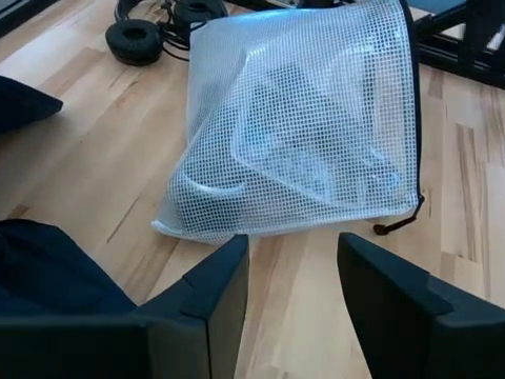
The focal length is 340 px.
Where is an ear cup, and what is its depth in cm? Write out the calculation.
Location: (132, 36)
Edges: (109, 47), (159, 37)
Size in pixels = √((159 - 109)² + (47 - 37)²) = 51 px
True size ≈ 6.3 cm
Distance = focal length × true size / size in pixels = 340 × 6.3 / 51 = 42.0 cm
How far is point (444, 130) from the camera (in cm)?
45.8
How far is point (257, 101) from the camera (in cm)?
27.9
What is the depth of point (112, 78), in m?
0.42
